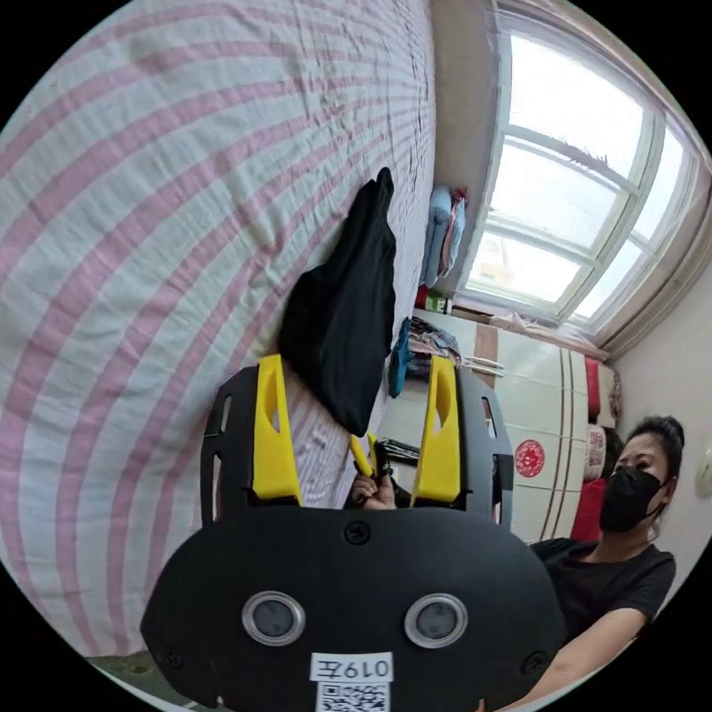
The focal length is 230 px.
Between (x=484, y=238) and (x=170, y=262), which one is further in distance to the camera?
(x=484, y=238)

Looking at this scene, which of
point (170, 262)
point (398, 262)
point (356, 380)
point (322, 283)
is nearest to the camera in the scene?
point (170, 262)

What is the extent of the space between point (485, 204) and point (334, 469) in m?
2.274

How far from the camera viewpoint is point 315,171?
191mm

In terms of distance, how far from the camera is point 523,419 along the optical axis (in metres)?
1.910

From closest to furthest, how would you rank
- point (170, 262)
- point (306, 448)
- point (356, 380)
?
point (170, 262), point (306, 448), point (356, 380)

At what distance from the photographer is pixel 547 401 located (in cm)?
193.4

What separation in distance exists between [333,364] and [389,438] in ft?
6.005

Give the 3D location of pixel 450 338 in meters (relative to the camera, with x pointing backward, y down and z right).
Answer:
(-2.229, -0.173, 0.956)

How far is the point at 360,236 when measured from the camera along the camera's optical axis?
0.910 ft

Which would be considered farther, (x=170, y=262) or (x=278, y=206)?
(x=278, y=206)

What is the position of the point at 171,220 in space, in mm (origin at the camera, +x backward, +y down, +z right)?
(-83, -70, -95)

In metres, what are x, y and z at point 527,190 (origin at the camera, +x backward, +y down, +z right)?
(-1.476, -1.546, 1.635)

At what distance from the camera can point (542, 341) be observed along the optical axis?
7.572 ft

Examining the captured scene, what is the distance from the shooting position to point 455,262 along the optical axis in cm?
217.7

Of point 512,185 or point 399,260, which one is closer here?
point 399,260

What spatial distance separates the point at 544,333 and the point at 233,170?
10.980 feet

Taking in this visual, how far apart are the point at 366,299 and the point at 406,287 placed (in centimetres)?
69.7

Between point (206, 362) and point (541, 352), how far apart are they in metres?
3.038

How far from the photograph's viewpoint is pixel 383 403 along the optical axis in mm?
1275

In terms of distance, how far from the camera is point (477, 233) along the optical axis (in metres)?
1.880

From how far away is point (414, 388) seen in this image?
216.2cm

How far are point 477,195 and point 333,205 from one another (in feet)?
6.703
